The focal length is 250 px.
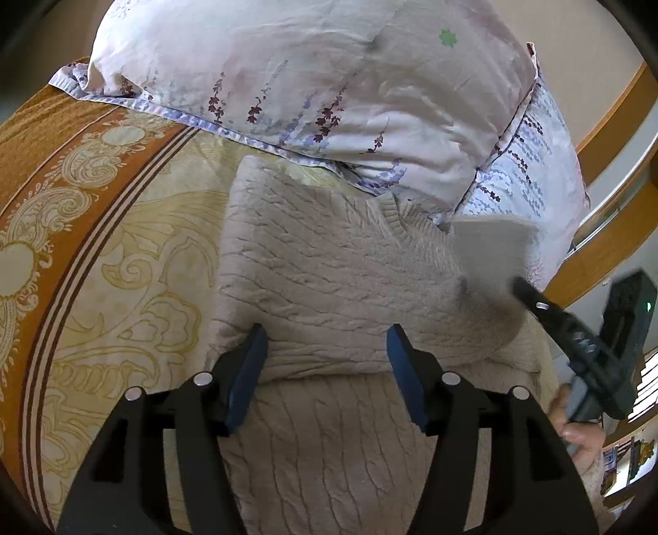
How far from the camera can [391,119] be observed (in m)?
0.220

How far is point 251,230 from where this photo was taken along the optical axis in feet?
0.454

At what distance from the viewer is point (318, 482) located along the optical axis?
8.8cm

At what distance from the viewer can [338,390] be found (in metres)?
0.125

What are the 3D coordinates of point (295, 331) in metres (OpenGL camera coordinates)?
(-0.017, -0.032, -0.129)

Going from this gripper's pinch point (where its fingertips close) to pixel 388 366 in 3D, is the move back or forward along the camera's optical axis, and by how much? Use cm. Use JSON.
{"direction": "forward", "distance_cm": 2.2}

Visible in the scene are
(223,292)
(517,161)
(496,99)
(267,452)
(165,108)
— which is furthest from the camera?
(517,161)

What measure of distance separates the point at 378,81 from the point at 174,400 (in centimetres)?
26.5

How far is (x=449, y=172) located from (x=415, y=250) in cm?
11.0

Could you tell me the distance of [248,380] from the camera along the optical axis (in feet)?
0.273

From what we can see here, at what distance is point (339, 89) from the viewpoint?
185mm

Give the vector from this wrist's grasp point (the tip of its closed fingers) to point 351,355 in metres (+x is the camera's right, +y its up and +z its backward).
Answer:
(0.014, -0.015, -0.011)

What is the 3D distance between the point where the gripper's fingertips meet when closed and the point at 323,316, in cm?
1.6

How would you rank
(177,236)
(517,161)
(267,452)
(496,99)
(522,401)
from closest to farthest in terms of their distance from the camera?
(522,401) < (267,452) < (177,236) < (496,99) < (517,161)

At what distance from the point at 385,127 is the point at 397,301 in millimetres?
170

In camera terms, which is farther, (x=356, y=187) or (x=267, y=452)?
(x=356, y=187)

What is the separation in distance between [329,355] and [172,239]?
11.4cm

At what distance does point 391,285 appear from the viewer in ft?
0.665

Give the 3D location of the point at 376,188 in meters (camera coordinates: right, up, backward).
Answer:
(0.056, 0.094, -0.281)

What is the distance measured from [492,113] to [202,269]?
14.30 inches

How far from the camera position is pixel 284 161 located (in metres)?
0.240

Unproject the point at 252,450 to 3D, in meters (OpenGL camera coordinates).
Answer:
(-0.032, -0.077, -0.085)

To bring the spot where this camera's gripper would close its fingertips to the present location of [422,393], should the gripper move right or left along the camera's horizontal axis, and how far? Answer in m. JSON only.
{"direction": "right", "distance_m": 0.032}

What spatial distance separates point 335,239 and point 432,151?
0.167 metres

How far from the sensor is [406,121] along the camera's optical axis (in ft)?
0.736

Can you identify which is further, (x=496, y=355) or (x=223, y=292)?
(x=496, y=355)

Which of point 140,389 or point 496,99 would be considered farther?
point 496,99
